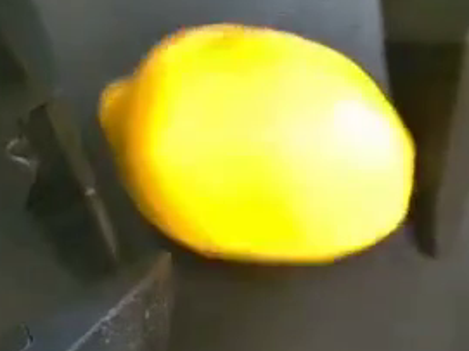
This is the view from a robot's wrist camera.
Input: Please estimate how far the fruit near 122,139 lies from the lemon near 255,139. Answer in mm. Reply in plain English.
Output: The distance separating the fruit near 122,139 and the lemon near 255,139 is roughly 28 millimeters.
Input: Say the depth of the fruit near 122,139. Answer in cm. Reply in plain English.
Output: Seen from the camera, the fruit near 122,139 lies at a depth of 12 centimeters.
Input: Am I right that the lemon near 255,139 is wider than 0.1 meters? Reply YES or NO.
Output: NO
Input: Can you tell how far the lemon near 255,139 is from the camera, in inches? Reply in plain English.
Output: Seen from the camera, the lemon near 255,139 lies at a depth of 4 inches.
